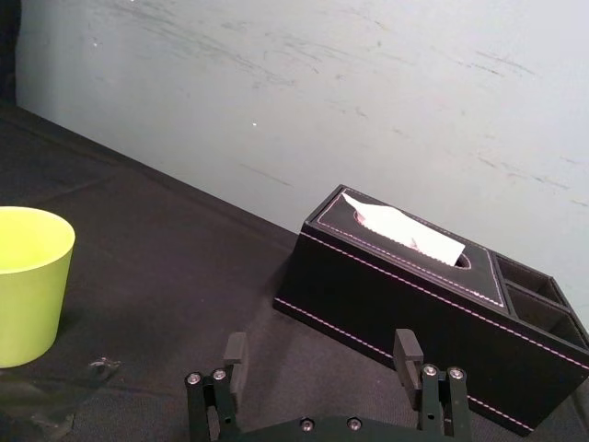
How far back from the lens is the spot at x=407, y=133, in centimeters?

Roughly 62.7 cm.

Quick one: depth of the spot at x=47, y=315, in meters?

0.212 m.

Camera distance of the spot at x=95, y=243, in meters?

I'd estimate 0.338 m.

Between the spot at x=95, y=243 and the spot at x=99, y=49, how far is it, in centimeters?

roughly 63.3 cm

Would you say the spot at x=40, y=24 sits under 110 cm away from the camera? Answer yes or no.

Yes

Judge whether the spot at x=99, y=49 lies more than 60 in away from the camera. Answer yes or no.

No

